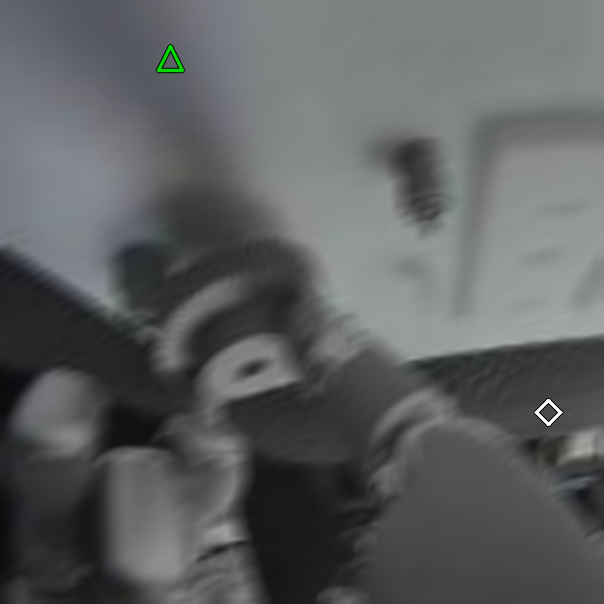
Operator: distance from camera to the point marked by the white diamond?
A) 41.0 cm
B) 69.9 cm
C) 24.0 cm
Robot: A) 41.0 cm
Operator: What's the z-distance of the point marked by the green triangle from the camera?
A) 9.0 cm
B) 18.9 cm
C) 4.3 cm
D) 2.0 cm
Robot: A) 9.0 cm
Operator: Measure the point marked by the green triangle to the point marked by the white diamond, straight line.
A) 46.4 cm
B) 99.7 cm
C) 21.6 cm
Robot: A) 46.4 cm
